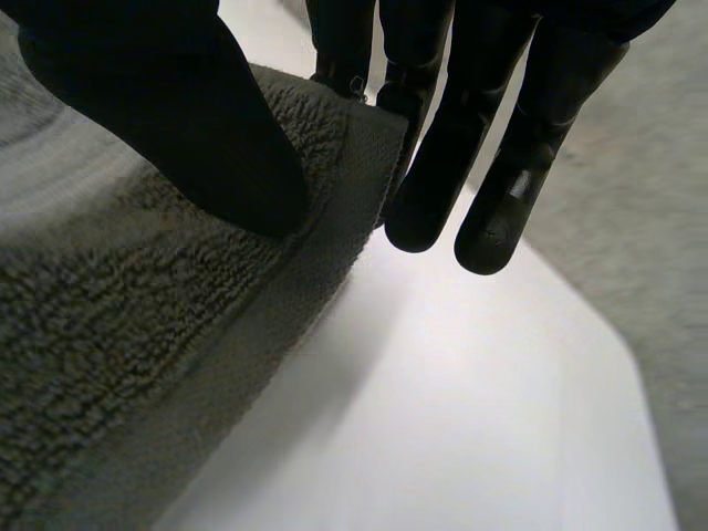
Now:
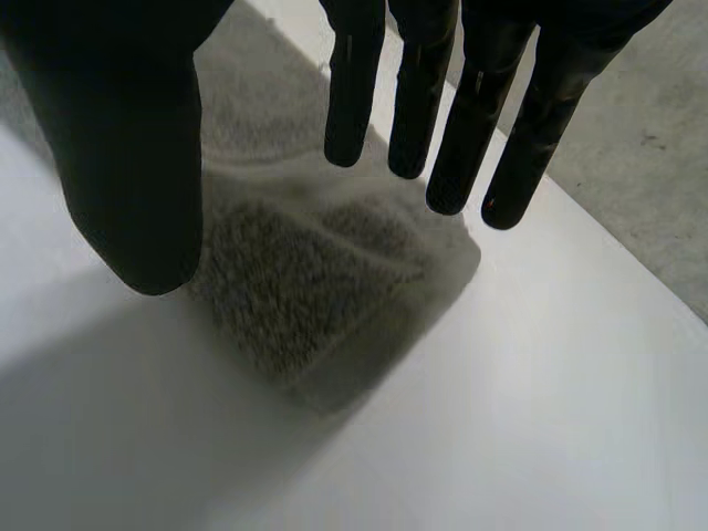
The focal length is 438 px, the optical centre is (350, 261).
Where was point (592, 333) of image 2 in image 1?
[497, 375]
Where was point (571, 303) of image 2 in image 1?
[478, 343]
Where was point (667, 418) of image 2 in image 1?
[568, 462]
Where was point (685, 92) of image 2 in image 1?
[601, 111]
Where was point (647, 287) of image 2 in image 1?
[564, 307]
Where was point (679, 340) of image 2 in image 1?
[590, 364]
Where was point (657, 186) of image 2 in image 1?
[576, 203]
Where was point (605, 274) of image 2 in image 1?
[521, 300]
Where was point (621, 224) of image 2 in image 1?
[543, 239]
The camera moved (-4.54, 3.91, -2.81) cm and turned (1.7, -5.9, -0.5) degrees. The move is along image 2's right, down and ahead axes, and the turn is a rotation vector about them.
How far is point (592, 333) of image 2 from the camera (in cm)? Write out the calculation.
Same point in image 1: (497, 375)
Lens distortion: small
Corrected for the turn = (497, 375) rotated by (-1.7, 5.9, 0.5) degrees = (550, 396)
Disparity in y = 396 - 333 = 63 px
Pixels from centre = 396 - 261 = 135 px
Depth = (focal length · move down - pixels from centre · move ahead) / disparity = (438 · 3.91 - 135 · (-2.81)) / 63 = (1712.58 - (-379.35)) / 63 = 2091.93 / 63 = 33.2 cm
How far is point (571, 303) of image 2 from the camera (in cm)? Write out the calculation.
Same point in image 1: (478, 343)
Lens distortion: small
Corrected for the turn = (478, 343) rotated by (-1.7, 5.9, 0.5) degrees = (529, 361)
Disparity in y = 361 - 303 = 58 px
Pixels from centre = 361 - 261 = 100 px
Depth = (focal length · move down - pixels from centre · move ahead) / disparity = (438 · 3.91 - 100 · (-2.81)) / 58 = (1712.58 - (-281)) / 58 = 1993.58 / 58 = 34.4 cm
